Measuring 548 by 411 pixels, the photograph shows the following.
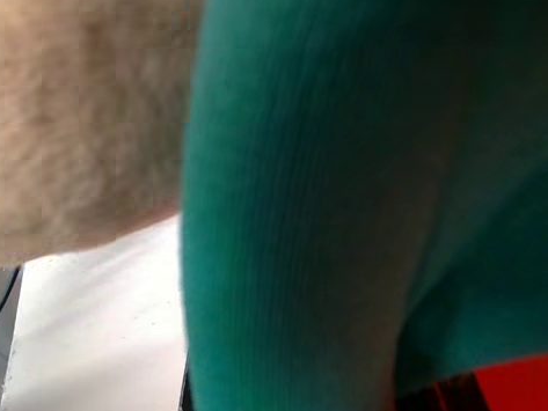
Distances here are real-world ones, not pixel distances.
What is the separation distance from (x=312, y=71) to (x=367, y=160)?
0.012m

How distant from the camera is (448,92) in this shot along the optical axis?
0.183ft

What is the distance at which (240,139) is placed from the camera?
5.3 centimetres

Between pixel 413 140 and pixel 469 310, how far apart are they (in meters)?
0.030

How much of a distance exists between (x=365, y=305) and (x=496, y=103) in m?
0.031

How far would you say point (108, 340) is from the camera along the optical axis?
302 mm

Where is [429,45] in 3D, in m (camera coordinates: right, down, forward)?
(0.018, -0.019, 0.053)

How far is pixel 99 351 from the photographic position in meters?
0.297

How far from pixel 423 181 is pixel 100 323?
30.4cm

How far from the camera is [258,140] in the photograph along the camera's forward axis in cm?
5.3

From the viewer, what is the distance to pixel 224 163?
0.178ft

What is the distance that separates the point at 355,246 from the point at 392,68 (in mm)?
22

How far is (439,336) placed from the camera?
0.225ft

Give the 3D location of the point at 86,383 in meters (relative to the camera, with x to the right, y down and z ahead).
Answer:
(-0.115, 0.109, 0.280)

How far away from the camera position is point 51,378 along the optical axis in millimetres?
290

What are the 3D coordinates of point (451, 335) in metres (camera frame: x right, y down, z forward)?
(0.026, 0.019, 0.069)

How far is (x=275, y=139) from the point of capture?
0.053m
